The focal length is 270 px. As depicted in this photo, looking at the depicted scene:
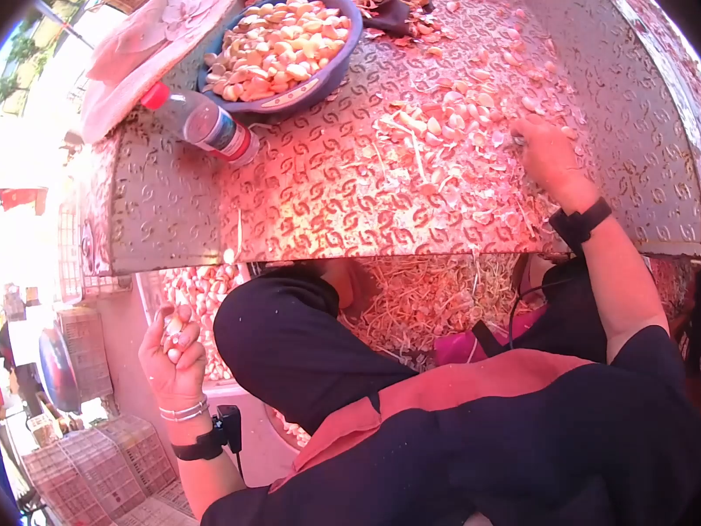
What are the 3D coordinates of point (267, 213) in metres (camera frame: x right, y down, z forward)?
(-0.129, -0.078, 0.405)

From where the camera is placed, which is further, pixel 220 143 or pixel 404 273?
pixel 404 273

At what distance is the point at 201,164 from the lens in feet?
1.214

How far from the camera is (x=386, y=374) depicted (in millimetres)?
373

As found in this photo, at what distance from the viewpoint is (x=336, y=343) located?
1.198ft

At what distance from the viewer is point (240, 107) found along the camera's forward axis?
0.305 metres

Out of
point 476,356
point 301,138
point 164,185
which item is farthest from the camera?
point 476,356

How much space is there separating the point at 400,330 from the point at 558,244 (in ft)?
1.583

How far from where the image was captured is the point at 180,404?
0.767 feet

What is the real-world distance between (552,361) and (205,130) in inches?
19.12

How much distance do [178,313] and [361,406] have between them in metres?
0.244

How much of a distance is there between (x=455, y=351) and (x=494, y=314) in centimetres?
14.9

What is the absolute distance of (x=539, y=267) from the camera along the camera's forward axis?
1.835 ft

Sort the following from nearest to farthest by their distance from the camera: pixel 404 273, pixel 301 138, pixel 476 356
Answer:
pixel 301 138 < pixel 476 356 < pixel 404 273

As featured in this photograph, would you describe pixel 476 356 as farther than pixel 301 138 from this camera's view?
Yes

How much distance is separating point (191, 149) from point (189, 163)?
2.4 centimetres

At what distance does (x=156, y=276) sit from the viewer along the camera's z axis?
1.998 feet

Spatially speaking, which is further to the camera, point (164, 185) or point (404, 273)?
point (404, 273)

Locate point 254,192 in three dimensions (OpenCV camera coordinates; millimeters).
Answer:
(-156, -116, 410)

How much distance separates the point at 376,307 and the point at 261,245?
1.327 feet

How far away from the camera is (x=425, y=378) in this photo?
0.959ft

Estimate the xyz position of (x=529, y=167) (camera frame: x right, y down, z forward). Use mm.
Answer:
(228, -124, 273)

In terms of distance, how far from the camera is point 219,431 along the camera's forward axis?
0.273 metres
